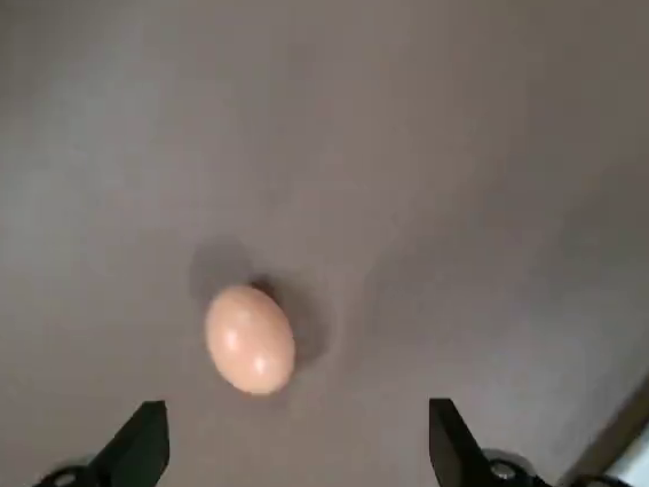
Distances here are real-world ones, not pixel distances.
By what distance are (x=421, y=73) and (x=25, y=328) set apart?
264 mm

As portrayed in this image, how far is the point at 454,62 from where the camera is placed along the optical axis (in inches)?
8.85

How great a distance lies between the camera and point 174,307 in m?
0.253

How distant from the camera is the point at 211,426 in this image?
0.875 ft

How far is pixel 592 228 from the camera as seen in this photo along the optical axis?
0.786 ft

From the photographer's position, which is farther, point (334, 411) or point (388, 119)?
point (334, 411)

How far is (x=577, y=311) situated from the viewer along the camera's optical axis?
9.79 inches

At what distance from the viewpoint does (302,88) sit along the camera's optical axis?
0.751 ft

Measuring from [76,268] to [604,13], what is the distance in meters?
0.309

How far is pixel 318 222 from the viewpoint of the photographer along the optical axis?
0.794 feet

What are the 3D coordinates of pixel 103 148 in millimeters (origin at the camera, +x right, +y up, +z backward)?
(-118, 51, -236)

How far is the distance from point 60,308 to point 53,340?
21 mm

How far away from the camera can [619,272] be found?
24.4 centimetres

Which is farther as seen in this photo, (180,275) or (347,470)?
(347,470)

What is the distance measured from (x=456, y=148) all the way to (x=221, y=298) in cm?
14.5

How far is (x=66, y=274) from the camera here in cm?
25.0

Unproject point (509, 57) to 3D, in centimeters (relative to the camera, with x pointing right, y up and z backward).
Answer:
(9.4, 9.4, -22.4)

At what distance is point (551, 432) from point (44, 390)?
0.306 m

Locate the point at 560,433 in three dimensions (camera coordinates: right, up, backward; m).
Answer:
(0.142, -0.115, -0.264)

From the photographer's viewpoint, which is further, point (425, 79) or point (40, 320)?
point (40, 320)

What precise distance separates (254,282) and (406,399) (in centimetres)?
11.3
